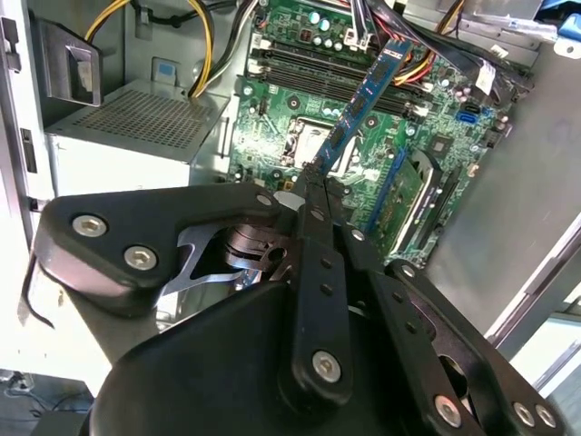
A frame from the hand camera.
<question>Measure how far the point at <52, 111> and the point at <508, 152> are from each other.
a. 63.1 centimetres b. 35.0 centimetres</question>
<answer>b</answer>
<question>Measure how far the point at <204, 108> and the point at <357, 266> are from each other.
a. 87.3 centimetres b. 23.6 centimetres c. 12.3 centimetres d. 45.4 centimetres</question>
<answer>b</answer>
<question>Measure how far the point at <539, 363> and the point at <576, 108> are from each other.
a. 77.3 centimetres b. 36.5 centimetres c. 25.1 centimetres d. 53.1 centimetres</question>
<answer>b</answer>
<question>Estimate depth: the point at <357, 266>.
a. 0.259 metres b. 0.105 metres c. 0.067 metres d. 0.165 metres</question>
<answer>b</answer>
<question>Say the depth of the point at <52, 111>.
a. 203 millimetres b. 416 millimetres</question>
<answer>a</answer>
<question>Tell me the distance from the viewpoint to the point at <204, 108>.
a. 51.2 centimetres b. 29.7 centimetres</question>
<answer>b</answer>
